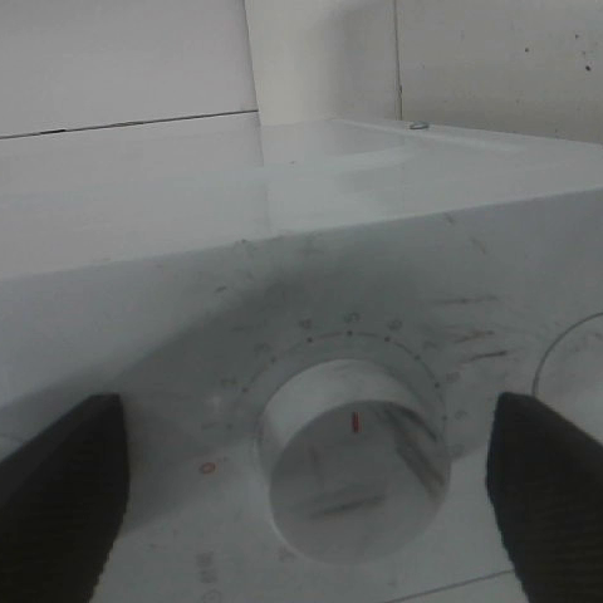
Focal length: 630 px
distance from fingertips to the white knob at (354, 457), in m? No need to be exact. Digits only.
0.01
